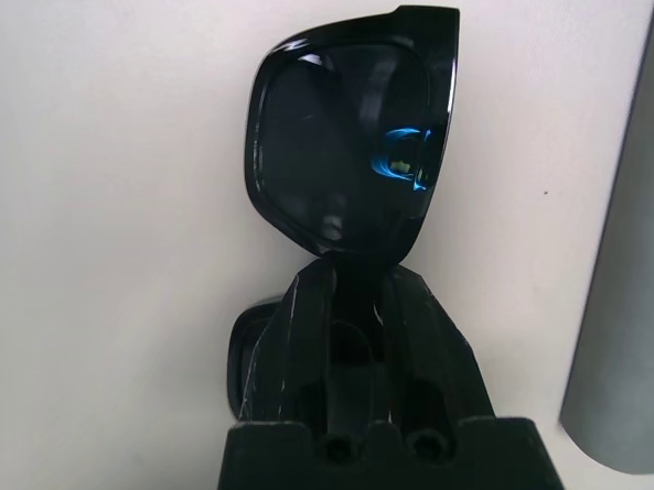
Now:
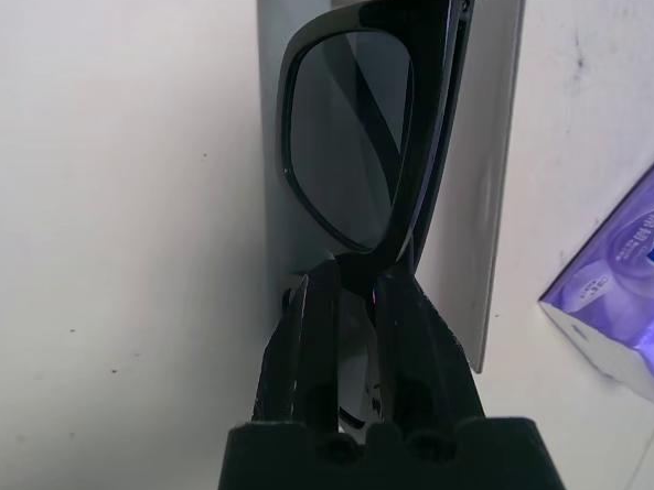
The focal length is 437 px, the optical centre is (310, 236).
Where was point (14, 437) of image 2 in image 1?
hidden
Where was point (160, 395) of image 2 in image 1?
hidden
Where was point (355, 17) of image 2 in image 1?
on the gripper
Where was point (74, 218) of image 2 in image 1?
hidden
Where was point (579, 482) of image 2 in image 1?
out of view
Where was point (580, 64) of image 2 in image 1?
out of view
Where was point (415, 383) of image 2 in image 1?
on the gripper
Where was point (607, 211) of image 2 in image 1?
out of view
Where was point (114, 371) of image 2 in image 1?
hidden
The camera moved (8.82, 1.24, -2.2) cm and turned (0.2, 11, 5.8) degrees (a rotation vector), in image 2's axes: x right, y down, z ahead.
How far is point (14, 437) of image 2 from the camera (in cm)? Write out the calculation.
Match in image 1: hidden, so can't triangulate
Estimated depth ≈ 17.6 cm
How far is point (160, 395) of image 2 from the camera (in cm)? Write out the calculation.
Match in image 1: hidden, so can't triangulate
Estimated depth ≈ 19.3 cm
